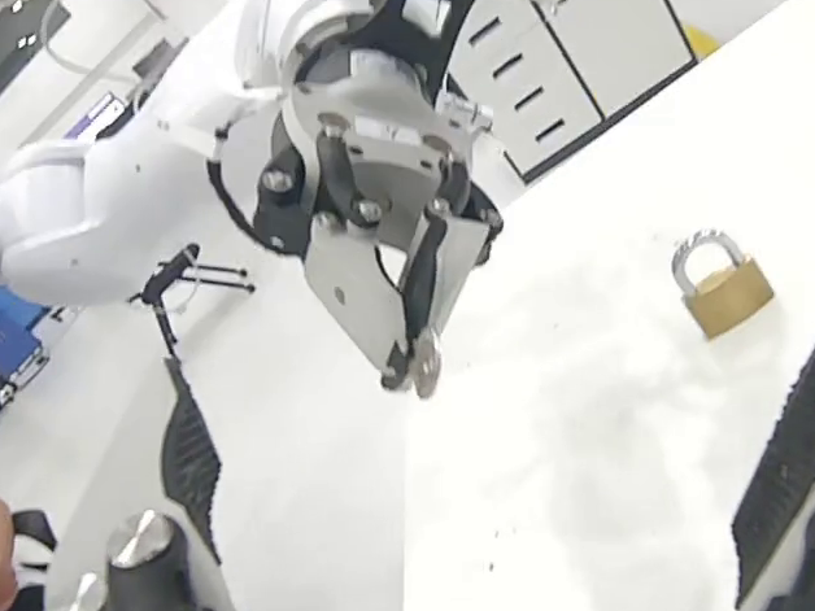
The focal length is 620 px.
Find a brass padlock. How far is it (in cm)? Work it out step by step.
Location: (723, 284)
Endpoints: (683, 301), (752, 255)
Size in the image = sqrt((752 - 683)^2 + (301 - 255)^2) = 83 px
True size: about 4.3 cm
Depth = focal length * true size / size in the image = 620 * 4.3 / 83 = 32.1 cm
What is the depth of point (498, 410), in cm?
43.5
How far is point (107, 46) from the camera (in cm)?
522.3
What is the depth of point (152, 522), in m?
0.082
